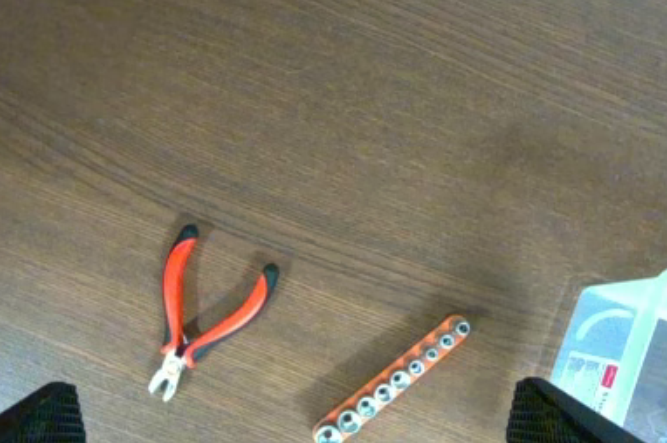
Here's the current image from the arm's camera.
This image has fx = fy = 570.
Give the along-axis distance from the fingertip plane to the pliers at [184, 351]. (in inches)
8.4 in
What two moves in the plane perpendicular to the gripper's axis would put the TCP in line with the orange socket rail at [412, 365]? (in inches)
right 2.8 in; down 6.9 in
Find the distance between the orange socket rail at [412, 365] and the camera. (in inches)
14.3 in
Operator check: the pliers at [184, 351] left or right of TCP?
left
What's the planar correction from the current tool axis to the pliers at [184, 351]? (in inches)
left 2.9 in; down 6.5 in
